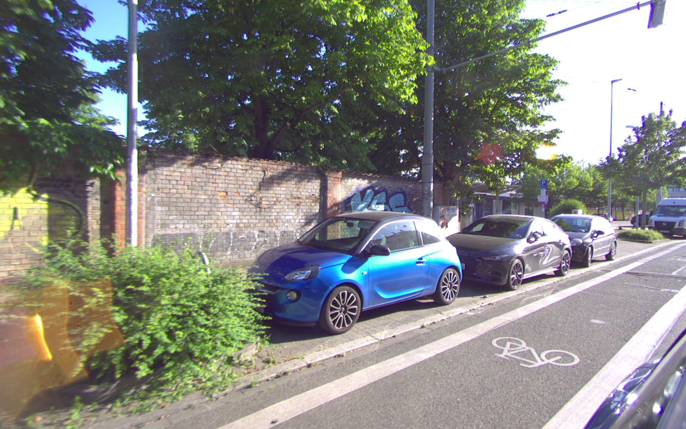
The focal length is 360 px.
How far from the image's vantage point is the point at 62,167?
5497mm

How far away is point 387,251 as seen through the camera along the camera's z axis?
15.6 ft

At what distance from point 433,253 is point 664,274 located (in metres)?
7.39

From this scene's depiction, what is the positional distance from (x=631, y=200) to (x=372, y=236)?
83.2 meters

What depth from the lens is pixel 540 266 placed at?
25.9ft

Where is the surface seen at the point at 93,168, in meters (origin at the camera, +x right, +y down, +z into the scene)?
(-3.99, -0.71, 5.67)

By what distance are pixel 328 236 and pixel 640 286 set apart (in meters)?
6.72

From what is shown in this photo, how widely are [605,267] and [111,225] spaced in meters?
12.0

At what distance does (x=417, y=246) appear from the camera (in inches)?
216

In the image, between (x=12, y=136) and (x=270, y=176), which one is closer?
(x=12, y=136)

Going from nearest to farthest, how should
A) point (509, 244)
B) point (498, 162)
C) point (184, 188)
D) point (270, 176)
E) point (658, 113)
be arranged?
point (184, 188)
point (509, 244)
point (270, 176)
point (498, 162)
point (658, 113)

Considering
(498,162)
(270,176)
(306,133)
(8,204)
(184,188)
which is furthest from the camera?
(498,162)

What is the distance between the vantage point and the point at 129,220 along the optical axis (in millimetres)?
5792

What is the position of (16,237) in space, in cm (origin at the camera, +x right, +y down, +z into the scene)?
(-476, 32, 515)

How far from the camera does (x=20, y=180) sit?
5.18 m

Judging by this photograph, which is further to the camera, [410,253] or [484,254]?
[484,254]

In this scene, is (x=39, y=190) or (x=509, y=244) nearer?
(x=39, y=190)

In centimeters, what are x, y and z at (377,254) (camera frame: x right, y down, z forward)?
(47, 52, 492)

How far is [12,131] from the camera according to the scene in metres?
5.09

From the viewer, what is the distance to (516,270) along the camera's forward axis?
7133mm

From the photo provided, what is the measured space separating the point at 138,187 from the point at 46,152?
1309 mm

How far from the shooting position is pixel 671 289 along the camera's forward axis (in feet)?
23.8

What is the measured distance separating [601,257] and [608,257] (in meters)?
0.18
